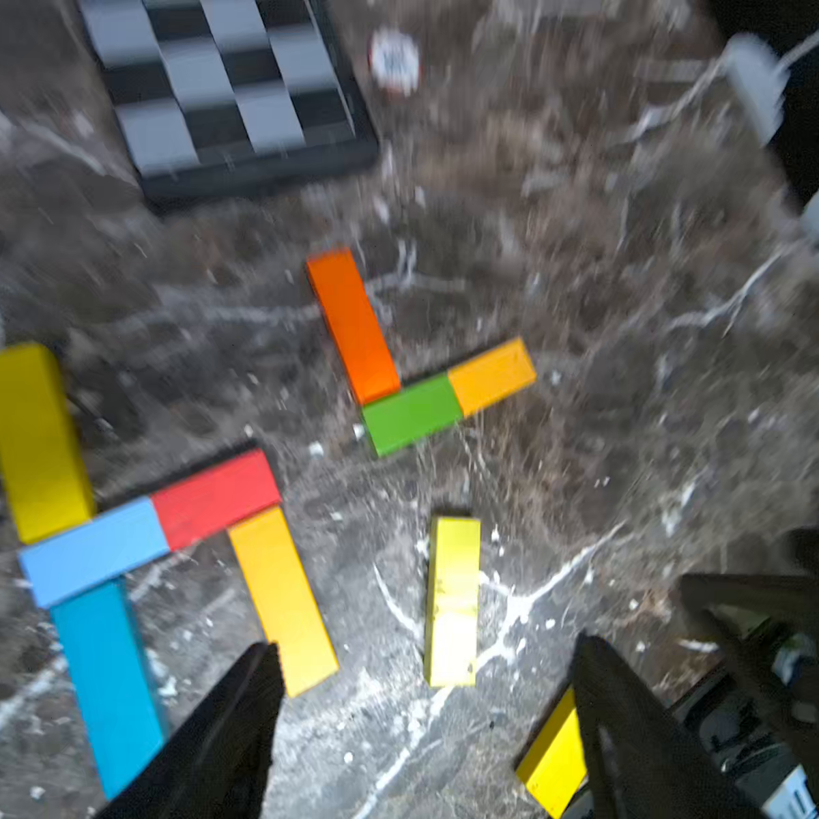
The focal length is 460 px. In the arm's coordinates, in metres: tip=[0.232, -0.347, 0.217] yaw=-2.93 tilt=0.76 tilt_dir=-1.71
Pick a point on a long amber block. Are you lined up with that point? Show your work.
Long amber block: pixel (282, 598)
Spot straight below the gripper: (321, 565)
Gap right in the picture ≈ -0.022 m
Gap up in the picture ≈ -0.014 m
Picture right, in the arm's axes = (cos(yaw), sin(yaw)) = (cos(-2.93), sin(-2.93)) = (-0.978, -0.210)
Picture up, in the arm's axes = (-sin(yaw), cos(yaw)) = (0.210, -0.978)
Move = gap right · picture right + gap up · picture up = -0.022 · (-0.978, -0.210) + (-0.014) · (0.210, -0.978) = (0.019, 0.018) m
New position = tip + move = (0.232, -0.347) + (0.019, 0.018) = (0.251, -0.329) m
Length of the move = √(0.019² + 0.018²) = 0.026 m
Lined up (within 0.02 m)? 0.026 ≥ 0.02, so no
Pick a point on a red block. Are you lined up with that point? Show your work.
Red block: pixel (214, 499)
Spot straight below the gripper: (321, 565)
Gap right in the picture ≈ -0.061 m
Gap up in the picture ≈ 0.036 m
Picture right, in the arm's axes = (cos(yaw), sin(yaw)) = (cos(-2.93), sin(-2.93)) = (-0.978, -0.210)
Picture up, in the arm's axes = (-sin(yaw), cos(yaw)) = (0.210, -0.978)
Move = gap right · picture right + gap up · picture up = -0.061 · (-0.978, -0.210) + 0.036 · (0.210, -0.978) = (0.067, -0.022) m
New position = tip + move = (0.232, -0.347) + (0.067, -0.022) = (0.299, -0.369) m
Length of the move = √(0.067² + (-0.022)²) = 0.071 m
Lined up (within 0.02 m)? 0.071 ≥ 0.02, so no
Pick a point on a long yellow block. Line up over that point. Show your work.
Long yellow block: pixel (32, 445)
Spot straight below the gripper: (321, 565)
Gap right in the picture ≈ -0.147 m
Gap up in the picture ≈ 0.060 m
Picture right, in the arm's axes = (cos(yaw), sin(yaw)) = (cos(-2.93), sin(-2.93)) = (-0.978, -0.210)
Picture up, in the arm's axes = (-sin(yaw), cos(yaw)) = (0.210, -0.978)
Move = gap right · picture right + gap up · picture up = -0.147 · (-0.978, -0.210) + 0.060 · (0.210, -0.978) = (0.156, -0.028) m
New position = tip + move = (0.232, -0.347) + (0.156, -0.028) = (0.388, -0.375) m
Length of the move = √(0.156² + (-0.028)²) = 0.158 m
Lined up already (within 0.02 m)? 0.158 ≥ 0.02, so no
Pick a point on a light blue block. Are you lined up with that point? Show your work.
Light blue block: pixel (93, 549)
Spot straight below the gripper: (321, 565)
Gap right in the picture ≈ -0.115 m
Gap up in the picture ≈ 0.013 m
Picture right, in the arm's axes = (cos(yaw), sin(yaw)) = (cos(-2.93), sin(-2.93)) = (-0.978, -0.210)
Picture up, in the arm's axes = (-sin(yaw), cos(yaw)) = (0.210, -0.978)
Move = gap right · picture right + gap up · picture up = -0.115 · (-0.978, -0.210) + 0.013 · (0.210, -0.978) = (0.115, 0.011) m
New position = tip + move = (0.232, -0.347) + (0.115, 0.011) = (0.347, -0.336) m
Length of the move = √(0.115² + 0.011²) = 0.116 m
Lined up (within 0.02 m)? 0.116 ≥ 0.02, so no
